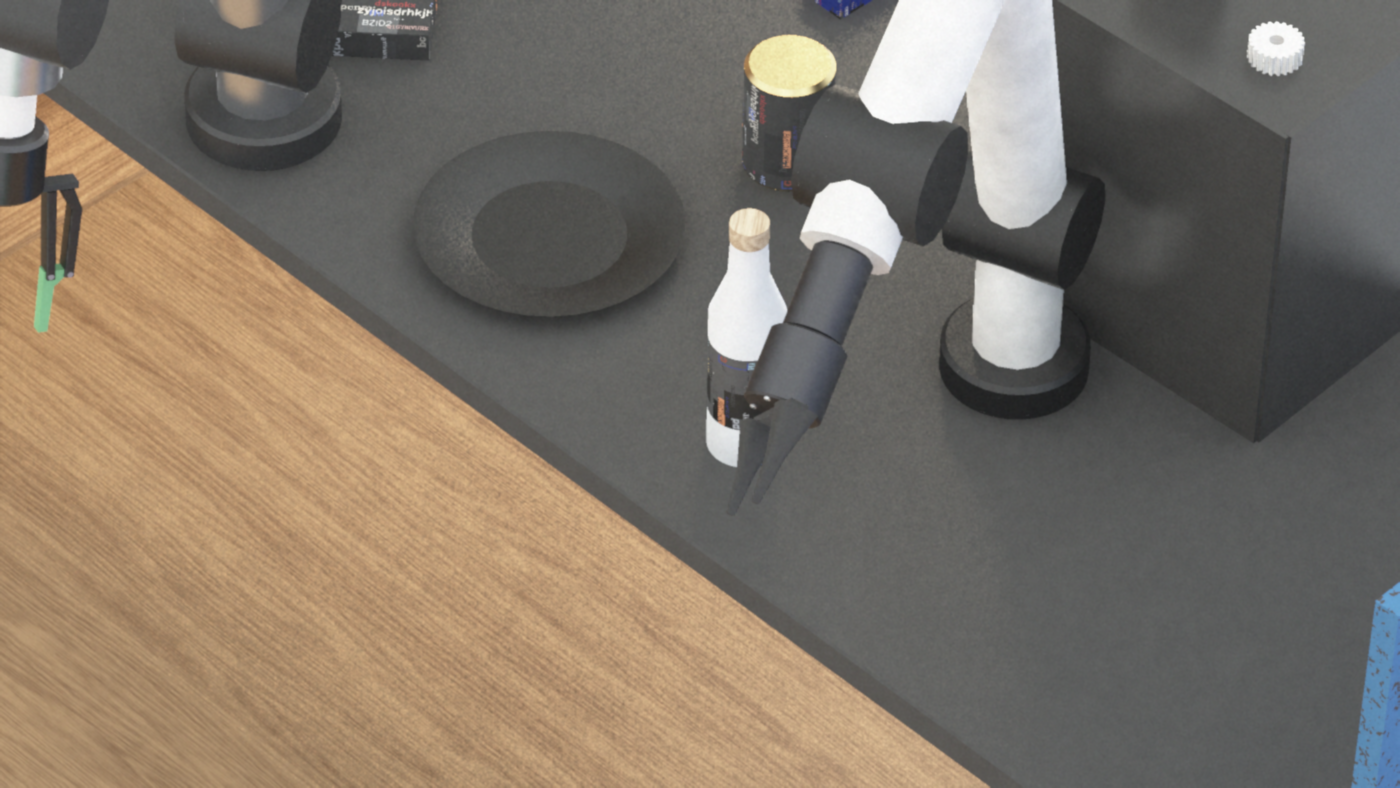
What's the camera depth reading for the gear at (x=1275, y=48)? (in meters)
4.48 m
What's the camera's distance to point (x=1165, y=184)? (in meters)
4.57 m
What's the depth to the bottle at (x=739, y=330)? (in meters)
4.53 m
